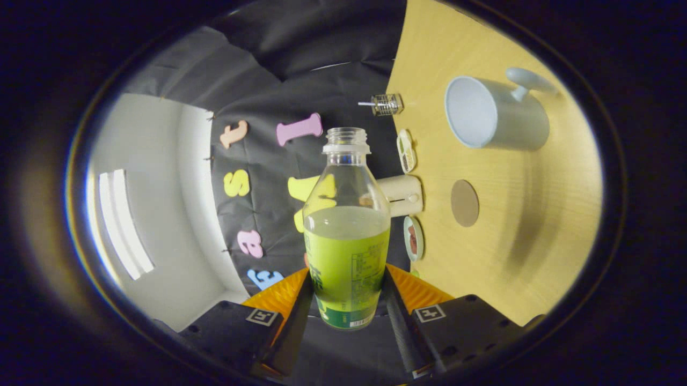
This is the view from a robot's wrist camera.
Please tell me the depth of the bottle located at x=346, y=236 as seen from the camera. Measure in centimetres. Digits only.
9.3
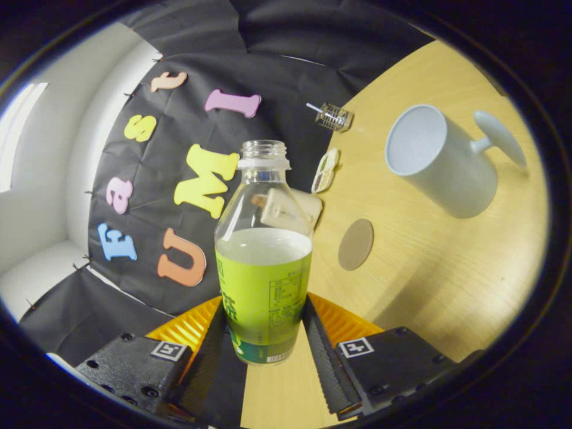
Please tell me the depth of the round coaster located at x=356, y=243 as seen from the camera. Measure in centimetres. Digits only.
35.2
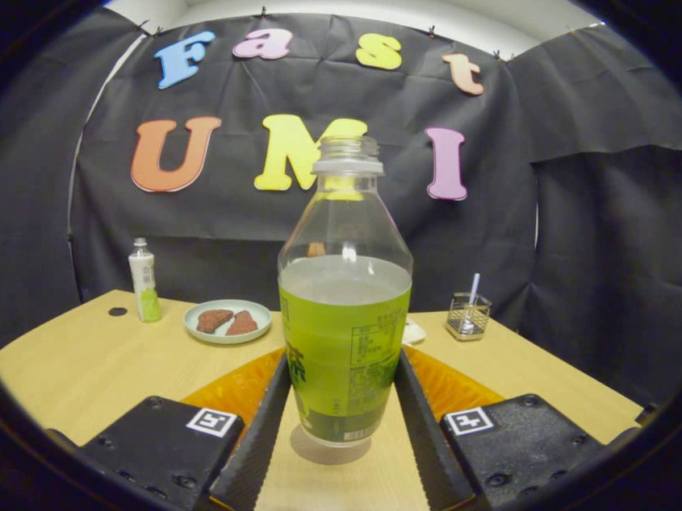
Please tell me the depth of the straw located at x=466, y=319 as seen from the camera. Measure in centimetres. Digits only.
50.4
